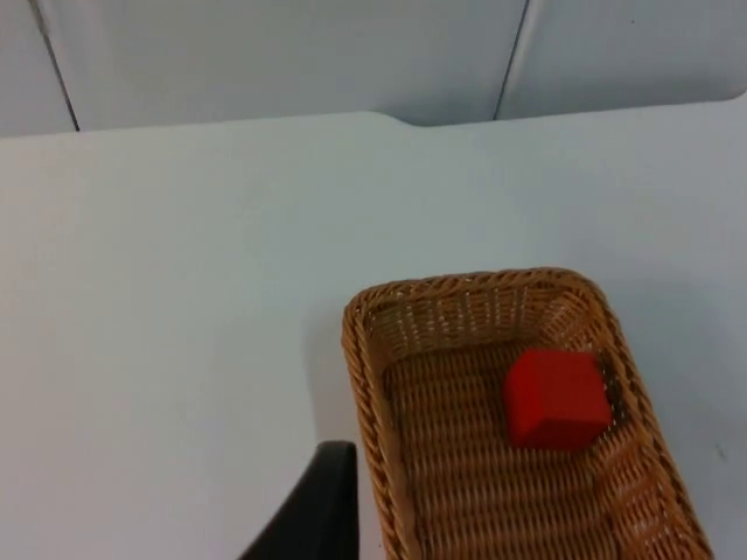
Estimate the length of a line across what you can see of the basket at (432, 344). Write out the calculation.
Actual span ≈ 18.5 cm
Edge pixels: (362, 435), (652, 410)
Span in pixels = √((652 - 362)² + (435 - 410)²) = 291 px
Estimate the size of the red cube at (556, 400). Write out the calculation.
Actual span ≈ 6.8 cm
Edge pixels: (503, 400), (606, 400)
Span in pixels = 606 - 503 = 103 px
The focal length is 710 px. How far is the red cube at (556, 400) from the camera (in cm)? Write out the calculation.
Distance = focal length × actual span / span in pixels = 710 × 6.8 / 103 = 46.9 cm
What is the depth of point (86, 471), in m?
0.464
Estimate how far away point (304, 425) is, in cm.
49.4
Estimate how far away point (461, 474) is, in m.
0.471
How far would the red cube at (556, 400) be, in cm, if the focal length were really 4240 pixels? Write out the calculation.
Distance = focal length × actual span / span in pixels = 4240 × 6.8 / 103 = 279.9 cm
